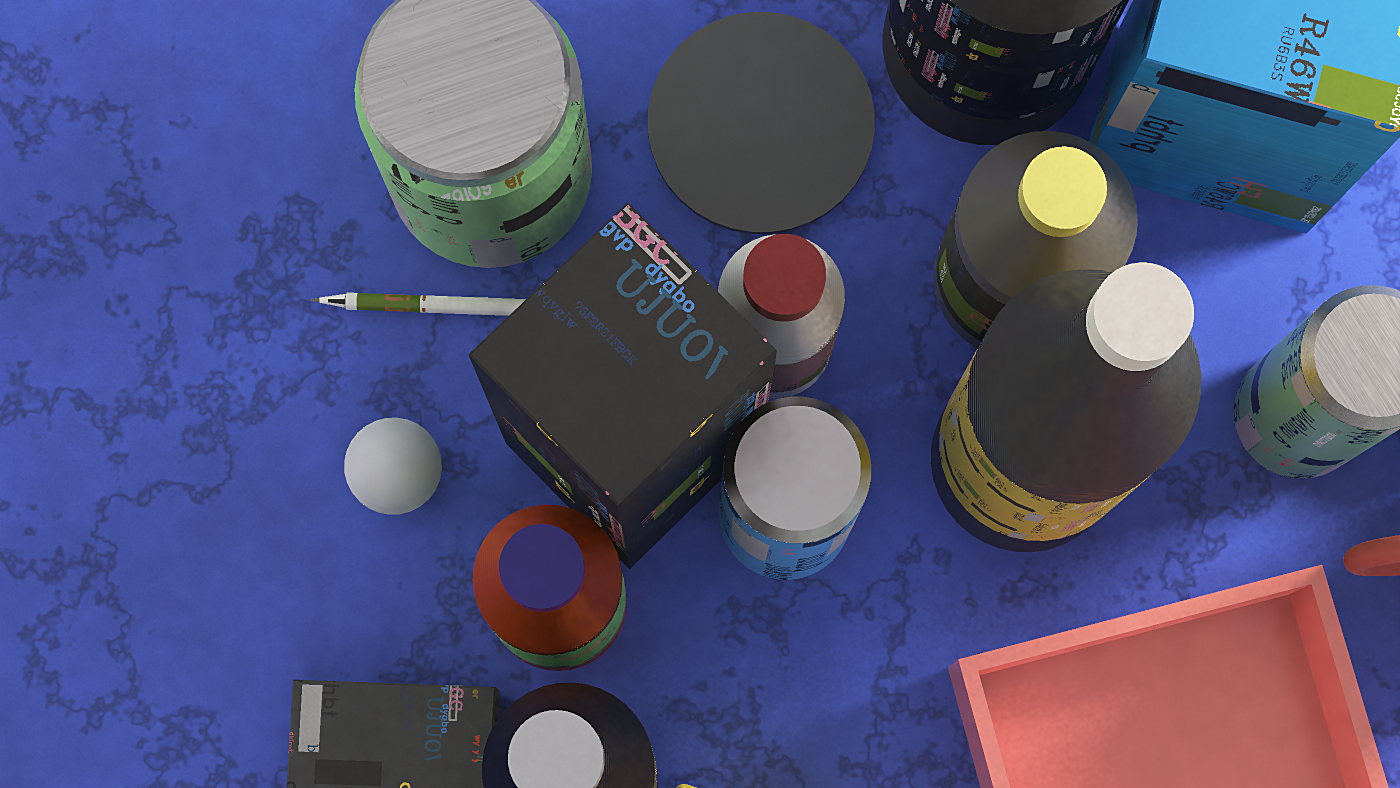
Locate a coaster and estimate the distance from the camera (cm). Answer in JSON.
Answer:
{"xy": [761, 122], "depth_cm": 115.1}

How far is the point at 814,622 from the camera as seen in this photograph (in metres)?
1.121

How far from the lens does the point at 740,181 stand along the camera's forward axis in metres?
1.147

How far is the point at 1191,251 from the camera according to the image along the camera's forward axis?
3.764 ft

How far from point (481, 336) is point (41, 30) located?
22.5 centimetres

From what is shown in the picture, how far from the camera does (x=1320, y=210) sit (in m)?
1.111

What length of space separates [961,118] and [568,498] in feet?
0.722

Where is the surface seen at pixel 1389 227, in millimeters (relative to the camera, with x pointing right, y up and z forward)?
(283, 68, 1149)

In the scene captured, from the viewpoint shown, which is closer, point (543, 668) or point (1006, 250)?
point (1006, 250)

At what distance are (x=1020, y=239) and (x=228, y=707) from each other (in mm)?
367

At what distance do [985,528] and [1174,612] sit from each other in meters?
0.080

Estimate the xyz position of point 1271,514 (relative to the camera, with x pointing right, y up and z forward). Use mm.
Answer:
(230, -49, 1129)

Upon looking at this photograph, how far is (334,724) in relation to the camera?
108.7cm

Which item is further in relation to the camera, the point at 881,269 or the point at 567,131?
the point at 881,269

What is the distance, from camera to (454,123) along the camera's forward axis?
3.313 feet

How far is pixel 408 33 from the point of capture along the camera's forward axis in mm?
1015

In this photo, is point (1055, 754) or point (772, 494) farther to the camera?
point (1055, 754)

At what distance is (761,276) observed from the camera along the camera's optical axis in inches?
39.90
